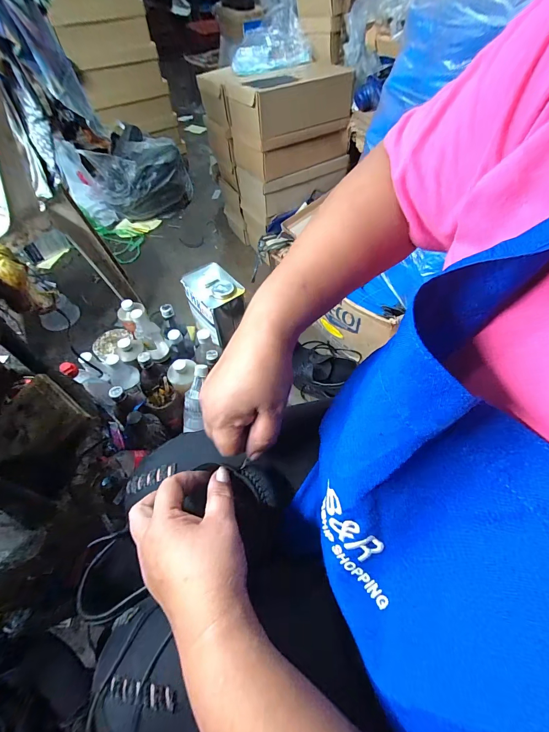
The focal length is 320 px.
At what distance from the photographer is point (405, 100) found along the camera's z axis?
609mm

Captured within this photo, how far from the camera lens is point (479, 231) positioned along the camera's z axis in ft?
0.568

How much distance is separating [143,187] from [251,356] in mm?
1374

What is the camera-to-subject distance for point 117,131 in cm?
136.0

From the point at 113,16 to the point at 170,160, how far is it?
0.447m

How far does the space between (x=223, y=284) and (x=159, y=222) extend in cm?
79.9

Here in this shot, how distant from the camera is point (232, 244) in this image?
1240mm

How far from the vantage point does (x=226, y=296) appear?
77.9 cm

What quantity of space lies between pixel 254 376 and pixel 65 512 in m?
0.385

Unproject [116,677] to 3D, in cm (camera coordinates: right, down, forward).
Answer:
(-11.9, 23.5, 24.0)

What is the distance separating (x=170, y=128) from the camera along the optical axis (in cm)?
149.8

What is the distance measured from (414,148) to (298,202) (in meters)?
0.889

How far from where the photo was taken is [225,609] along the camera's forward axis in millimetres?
193

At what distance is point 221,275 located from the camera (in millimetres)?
818

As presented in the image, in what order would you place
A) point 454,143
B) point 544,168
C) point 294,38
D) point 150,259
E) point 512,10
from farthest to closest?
point 150,259 → point 294,38 → point 512,10 → point 454,143 → point 544,168

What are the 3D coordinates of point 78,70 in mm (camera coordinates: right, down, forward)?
(-747, -1127, 1213)

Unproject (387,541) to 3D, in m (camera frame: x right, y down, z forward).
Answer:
(0.056, 0.087, 0.157)

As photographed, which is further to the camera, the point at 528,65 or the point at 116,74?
the point at 116,74

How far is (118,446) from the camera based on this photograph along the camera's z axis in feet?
2.395

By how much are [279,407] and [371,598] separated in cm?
13.8

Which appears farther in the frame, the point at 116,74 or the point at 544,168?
the point at 116,74

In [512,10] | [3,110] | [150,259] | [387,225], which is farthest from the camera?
[150,259]
